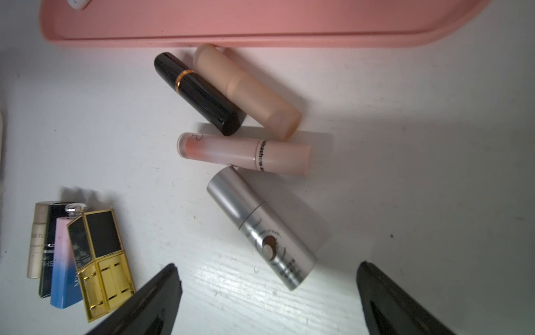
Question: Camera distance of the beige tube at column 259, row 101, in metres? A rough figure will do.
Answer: Approximately 0.12 m

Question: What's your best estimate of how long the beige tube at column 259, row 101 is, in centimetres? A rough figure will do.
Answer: Approximately 9 cm

